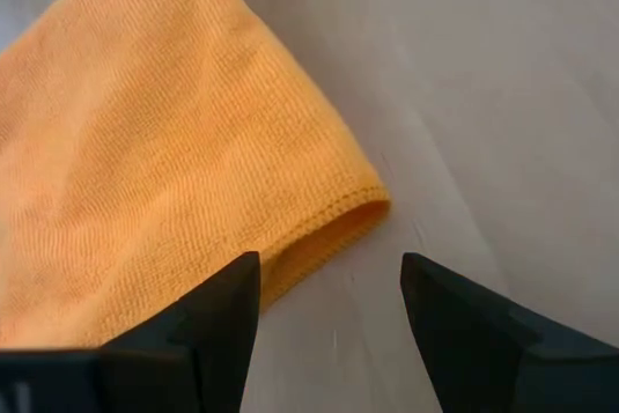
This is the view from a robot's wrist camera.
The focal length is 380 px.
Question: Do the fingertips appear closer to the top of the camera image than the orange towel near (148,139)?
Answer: No.

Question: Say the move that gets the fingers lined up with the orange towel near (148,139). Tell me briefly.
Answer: Roughly 7.4 centimetres to the left and 2.8 centimetres up.

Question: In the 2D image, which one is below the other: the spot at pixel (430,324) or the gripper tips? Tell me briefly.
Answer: The spot at pixel (430,324) appears below the gripper tips in the 2D image.

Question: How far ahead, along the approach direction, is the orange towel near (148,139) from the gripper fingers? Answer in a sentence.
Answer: The orange towel near (148,139) is 5.5 centimetres ahead.

